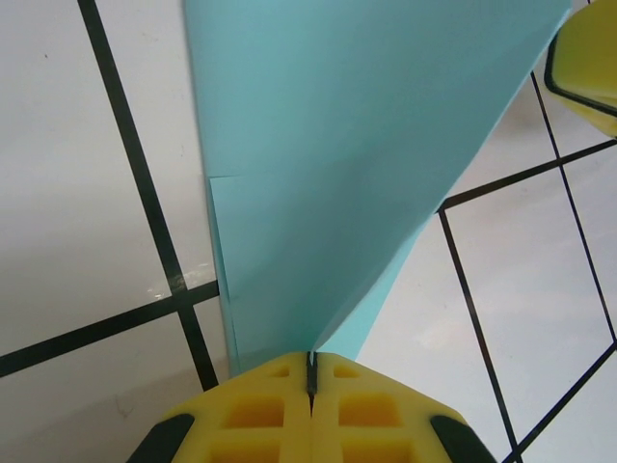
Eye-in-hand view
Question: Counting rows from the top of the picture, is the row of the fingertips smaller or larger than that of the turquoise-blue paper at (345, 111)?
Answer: The row number is larger for the fingertips.

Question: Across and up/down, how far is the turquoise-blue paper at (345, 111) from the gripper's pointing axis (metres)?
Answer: The alignment correction needed for the turquoise-blue paper at (345, 111) in the gripper frame is 0.01 metres to the right and 0.05 metres up.

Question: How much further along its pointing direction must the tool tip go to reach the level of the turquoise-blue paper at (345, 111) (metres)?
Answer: I'd say 0.07 metres.

